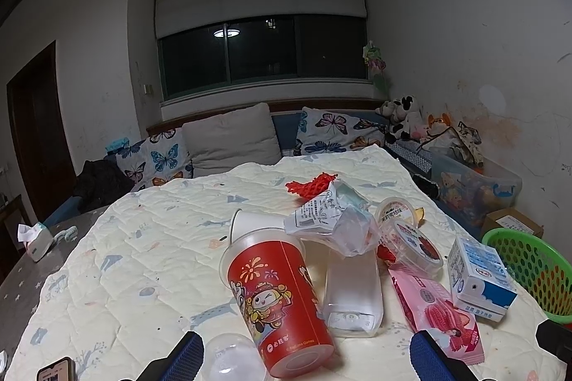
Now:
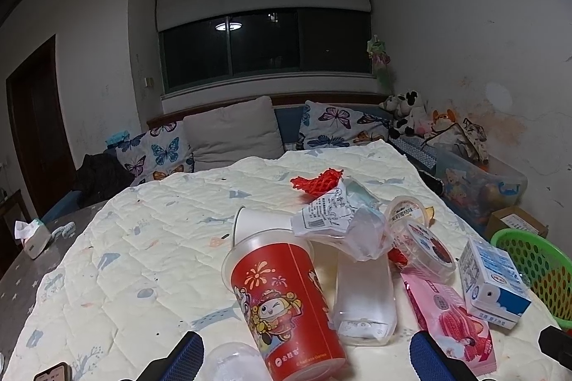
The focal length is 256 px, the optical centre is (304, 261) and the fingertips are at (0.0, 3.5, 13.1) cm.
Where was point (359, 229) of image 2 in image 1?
[346, 227]
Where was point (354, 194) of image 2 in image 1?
[344, 196]
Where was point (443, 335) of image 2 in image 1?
[429, 326]
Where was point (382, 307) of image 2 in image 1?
[371, 302]
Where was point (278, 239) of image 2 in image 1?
[271, 237]
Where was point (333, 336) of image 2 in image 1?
[321, 325]
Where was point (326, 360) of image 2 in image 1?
[314, 346]
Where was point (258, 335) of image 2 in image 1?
[252, 324]
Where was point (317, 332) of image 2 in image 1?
[306, 320]
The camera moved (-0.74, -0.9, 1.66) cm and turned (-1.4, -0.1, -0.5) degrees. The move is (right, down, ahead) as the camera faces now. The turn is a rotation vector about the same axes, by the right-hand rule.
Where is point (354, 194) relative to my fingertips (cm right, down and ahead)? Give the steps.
Same point in image 1: (344, 196)
Lens distortion: small
With the camera's turn undone = (344, 196) rotated by (1.4, 0.1, 0.5) degrees = (345, 190)
Shift in x = 345 − 354 = -9 px, too small to triangulate
Estimated depth ≈ 26.0 cm
Right of the camera ≈ 5.3 cm
Down from the camera ≈ -7.1 cm
From the fingertips = (right, down, depth) − fingertips = (5.3, -7.1, 26.0) − (0.0, 3.5, 13.1) = (5.3, -10.6, 12.9) cm
Would closing now pinch that exact spot? no
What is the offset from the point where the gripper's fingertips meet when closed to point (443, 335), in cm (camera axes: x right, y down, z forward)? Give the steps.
Same point in image 1: (429, 326)
Lens distortion: too large to triangulate
Estimated depth ≈ 19.5 cm
Right of the camera ≈ 12.3 cm
Down from the camera ≈ 6.5 cm
From the fingertips = (right, down, depth) − fingertips = (12.3, 6.5, 19.5) − (0.0, 3.5, 13.1) = (12.3, 3.0, 6.4) cm
Would closing now pinch that exact spot? no
